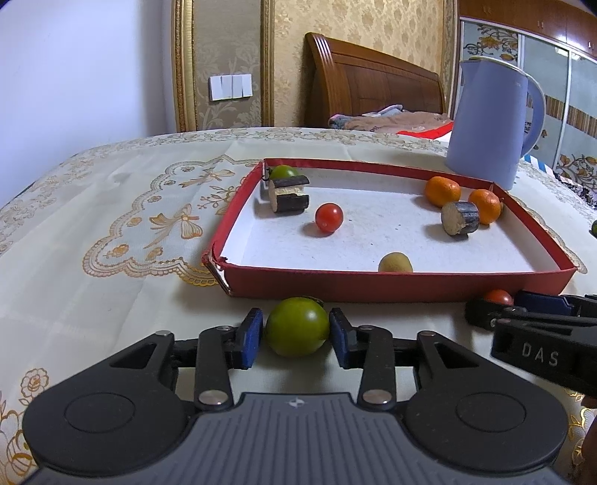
Operator: Planning a pinch grasp: is the small red tomato seen at (328,216) narrower than the 4 cm finger gap?
a) Yes
b) No
Robot: a
Operator: Please compare the small red tomato seen at (328,216) and the green fruit seen at (297,327) and say which is nearer to the camera.
a) the green fruit
b) the small red tomato
Robot: a
Operator: Which of the yellowish fruit seen at (394,261) or the red-edged tray is the shorter distance from the camera?
a) the red-edged tray
b) the yellowish fruit
Robot: b
Operator: Work out how far the red-edged tray seen at (260,253) is from the yellowish fruit seen at (394,261).
a) 10.6 cm
b) 15.0 cm
c) 21.0 cm
d) 7.6 cm
Robot: a
